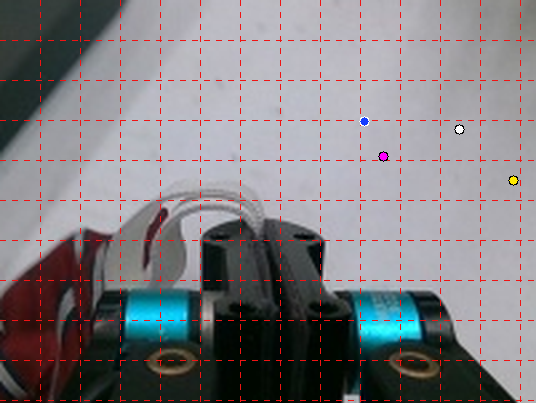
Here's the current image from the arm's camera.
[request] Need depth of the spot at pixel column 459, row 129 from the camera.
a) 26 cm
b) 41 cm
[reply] a)
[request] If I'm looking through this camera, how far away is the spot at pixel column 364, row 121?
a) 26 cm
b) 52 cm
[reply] a)
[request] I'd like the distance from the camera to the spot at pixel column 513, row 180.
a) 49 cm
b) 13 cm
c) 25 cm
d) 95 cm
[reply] c)
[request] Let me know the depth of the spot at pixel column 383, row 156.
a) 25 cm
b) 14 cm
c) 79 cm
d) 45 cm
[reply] a)
